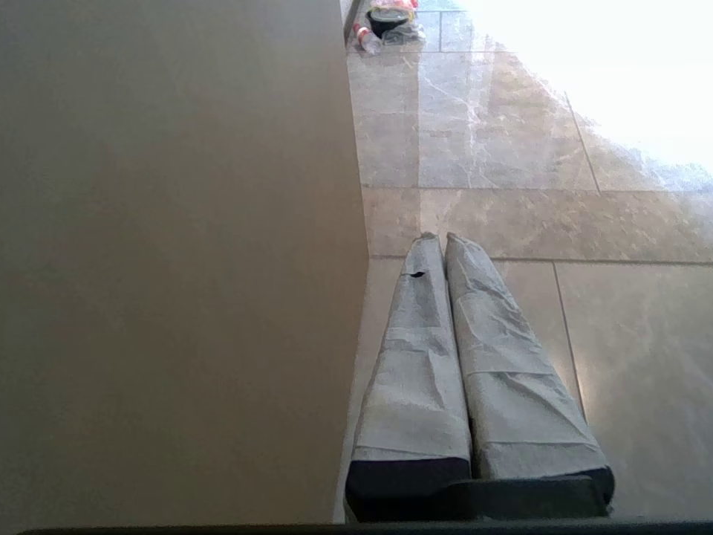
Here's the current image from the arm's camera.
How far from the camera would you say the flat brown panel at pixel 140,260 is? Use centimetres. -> 23.6 cm
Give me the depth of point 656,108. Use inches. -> 55.3 in
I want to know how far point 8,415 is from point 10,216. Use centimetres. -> 6.4 cm
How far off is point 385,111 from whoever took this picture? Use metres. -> 1.512 m
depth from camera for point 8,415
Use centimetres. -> 16.5 cm
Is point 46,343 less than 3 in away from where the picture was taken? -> no
